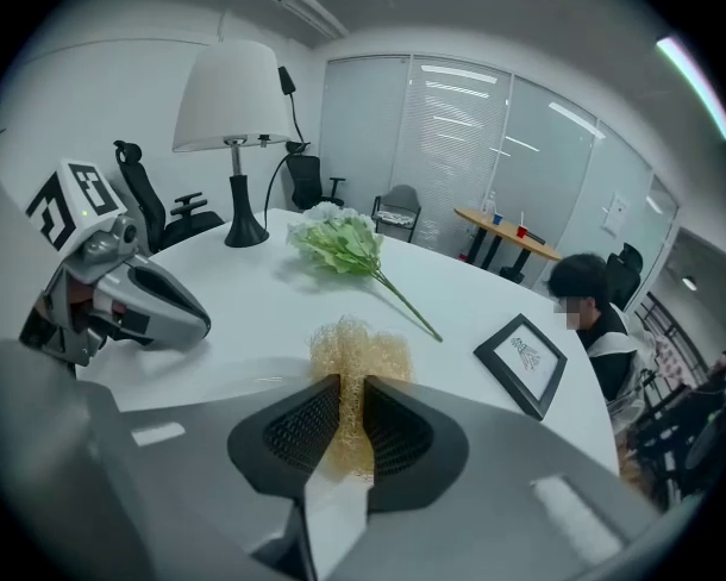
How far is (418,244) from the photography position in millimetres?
2170

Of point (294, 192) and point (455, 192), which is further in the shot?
point (294, 192)

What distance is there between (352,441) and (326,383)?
4.8 cm

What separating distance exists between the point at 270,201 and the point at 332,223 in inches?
91.10

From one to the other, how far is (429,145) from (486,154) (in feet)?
1.987

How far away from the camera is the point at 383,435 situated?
3.16 inches

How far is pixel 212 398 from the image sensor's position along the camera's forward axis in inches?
4.45

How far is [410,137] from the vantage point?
62.72 inches

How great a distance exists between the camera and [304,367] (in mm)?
156

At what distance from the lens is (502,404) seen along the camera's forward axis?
14.4 centimetres

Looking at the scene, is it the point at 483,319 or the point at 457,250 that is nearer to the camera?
the point at 483,319

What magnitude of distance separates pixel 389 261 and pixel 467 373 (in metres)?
0.233

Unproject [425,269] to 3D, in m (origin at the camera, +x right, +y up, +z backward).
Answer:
(0.120, 0.040, -0.336)

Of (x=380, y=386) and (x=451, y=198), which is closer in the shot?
(x=380, y=386)

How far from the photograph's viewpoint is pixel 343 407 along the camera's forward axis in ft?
0.331

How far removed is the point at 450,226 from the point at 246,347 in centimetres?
223.4

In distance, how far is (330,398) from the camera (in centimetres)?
9.3

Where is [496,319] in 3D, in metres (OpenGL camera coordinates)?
(0.213, -0.046, -0.249)

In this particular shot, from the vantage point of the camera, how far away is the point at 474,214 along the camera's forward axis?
1239 mm

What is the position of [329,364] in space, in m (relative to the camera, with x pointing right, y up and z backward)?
(-0.023, -0.051, -0.116)

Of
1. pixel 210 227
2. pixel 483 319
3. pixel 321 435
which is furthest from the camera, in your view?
pixel 210 227

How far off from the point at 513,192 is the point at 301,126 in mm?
2613

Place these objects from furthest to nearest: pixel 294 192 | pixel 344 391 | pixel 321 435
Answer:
pixel 294 192, pixel 344 391, pixel 321 435
